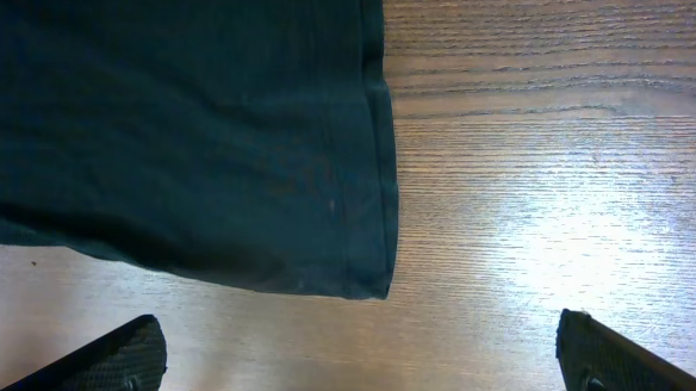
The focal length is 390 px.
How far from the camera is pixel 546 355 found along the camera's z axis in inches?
9.62

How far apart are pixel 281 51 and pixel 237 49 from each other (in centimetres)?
2.1

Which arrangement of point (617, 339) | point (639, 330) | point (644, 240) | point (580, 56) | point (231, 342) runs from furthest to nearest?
point (231, 342) → point (639, 330) → point (644, 240) → point (580, 56) → point (617, 339)

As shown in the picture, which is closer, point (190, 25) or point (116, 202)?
point (190, 25)

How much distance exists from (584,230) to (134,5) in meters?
0.245

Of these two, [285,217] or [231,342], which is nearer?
[285,217]

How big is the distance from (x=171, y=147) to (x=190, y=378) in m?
0.211

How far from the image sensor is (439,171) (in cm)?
19.4

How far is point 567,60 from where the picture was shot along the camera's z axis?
0.161m

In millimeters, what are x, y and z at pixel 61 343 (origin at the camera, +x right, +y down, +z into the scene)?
(-242, 125, 323)

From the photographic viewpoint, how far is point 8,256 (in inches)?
11.01

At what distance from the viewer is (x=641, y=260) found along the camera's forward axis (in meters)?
0.201

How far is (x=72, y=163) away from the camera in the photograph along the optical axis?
0.742 feet

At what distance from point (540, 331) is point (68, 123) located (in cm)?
30.1

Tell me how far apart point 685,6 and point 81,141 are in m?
0.291

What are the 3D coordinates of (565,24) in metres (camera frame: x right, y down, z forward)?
(0.088, -0.069, 0.155)

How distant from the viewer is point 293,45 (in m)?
0.173

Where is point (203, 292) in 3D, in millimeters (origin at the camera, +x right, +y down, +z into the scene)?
(-99, 67, 265)

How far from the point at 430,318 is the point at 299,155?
13.3cm

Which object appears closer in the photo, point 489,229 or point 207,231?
point 489,229

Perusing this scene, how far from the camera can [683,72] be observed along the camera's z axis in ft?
0.514

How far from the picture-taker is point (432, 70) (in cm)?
17.2

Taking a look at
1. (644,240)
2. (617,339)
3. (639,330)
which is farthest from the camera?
(639,330)
